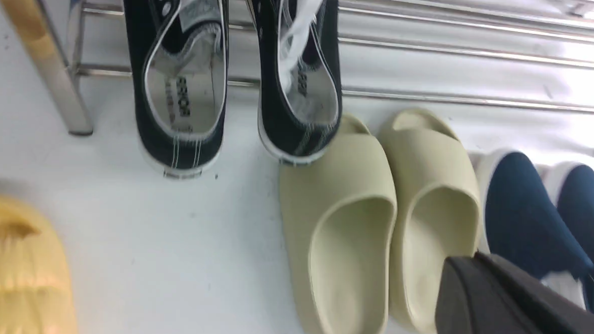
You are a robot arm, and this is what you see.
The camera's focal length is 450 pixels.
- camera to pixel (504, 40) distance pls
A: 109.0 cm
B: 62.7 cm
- B
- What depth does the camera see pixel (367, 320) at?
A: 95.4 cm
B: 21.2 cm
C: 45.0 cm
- C
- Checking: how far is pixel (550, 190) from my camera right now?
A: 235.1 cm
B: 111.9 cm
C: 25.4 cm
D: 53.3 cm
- D
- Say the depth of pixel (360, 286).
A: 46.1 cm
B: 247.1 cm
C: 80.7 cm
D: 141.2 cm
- A
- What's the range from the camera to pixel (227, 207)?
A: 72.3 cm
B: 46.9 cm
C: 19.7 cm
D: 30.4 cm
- B
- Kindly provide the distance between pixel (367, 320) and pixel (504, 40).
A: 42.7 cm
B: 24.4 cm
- A
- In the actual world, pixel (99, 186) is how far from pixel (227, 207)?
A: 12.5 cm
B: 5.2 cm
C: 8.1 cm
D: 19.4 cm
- A
